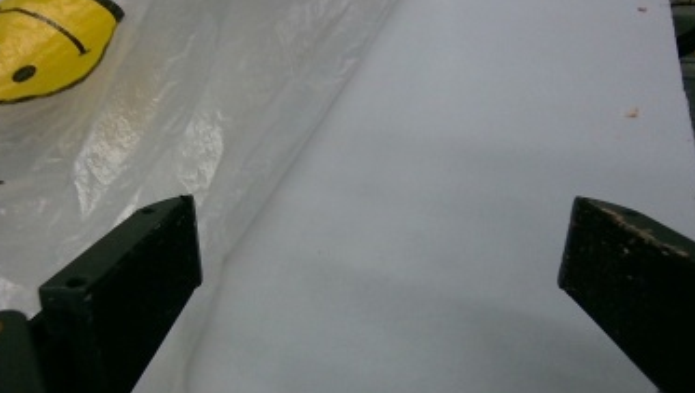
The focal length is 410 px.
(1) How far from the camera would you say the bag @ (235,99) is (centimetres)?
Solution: It's about 20.1 cm away.
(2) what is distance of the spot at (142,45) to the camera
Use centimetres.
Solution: Close to 23.1 cm.
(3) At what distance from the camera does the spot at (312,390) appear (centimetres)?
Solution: 11.7 cm.
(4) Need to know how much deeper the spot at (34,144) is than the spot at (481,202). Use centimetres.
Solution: About 4.4 cm further away.
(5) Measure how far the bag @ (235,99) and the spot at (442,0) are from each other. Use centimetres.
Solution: That's roughly 13.3 cm.
